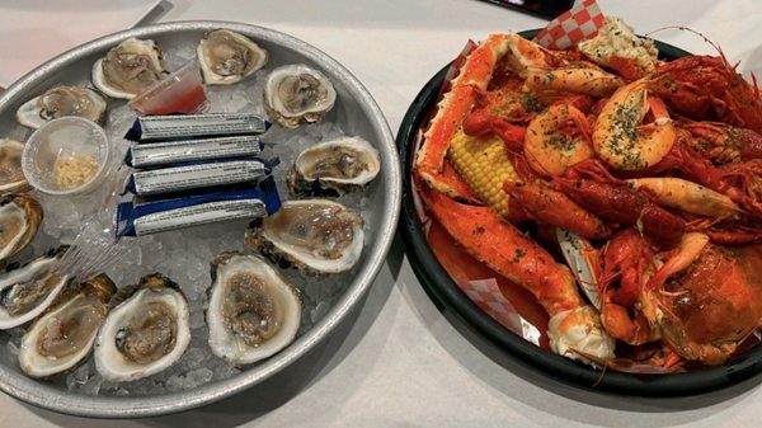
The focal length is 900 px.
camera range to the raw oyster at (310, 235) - 59.5 cm
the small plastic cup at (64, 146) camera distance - 62.5 cm
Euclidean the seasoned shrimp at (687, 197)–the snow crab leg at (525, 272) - 11.7 cm
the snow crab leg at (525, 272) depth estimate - 59.4 cm
